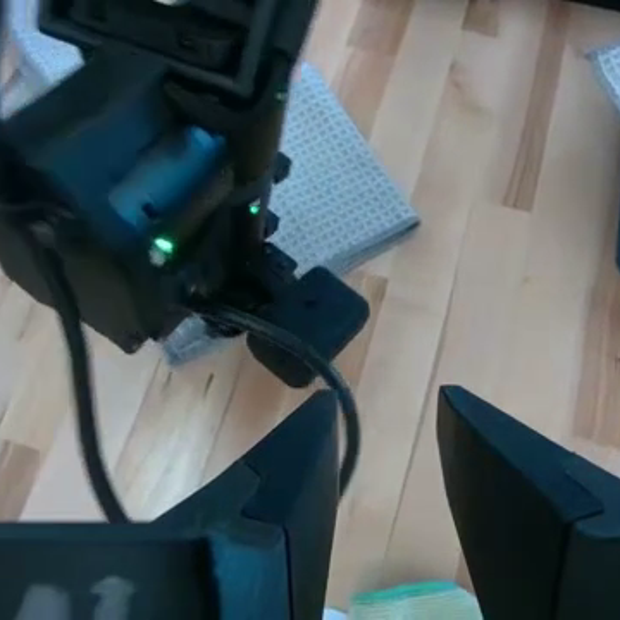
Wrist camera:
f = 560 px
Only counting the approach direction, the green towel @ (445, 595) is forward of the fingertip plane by 13.9 centimeters.
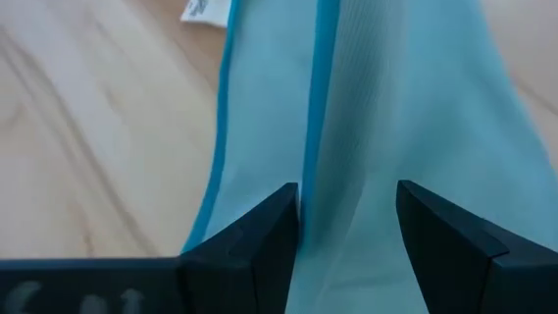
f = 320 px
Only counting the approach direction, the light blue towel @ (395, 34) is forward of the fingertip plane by 9.1 centimeters.
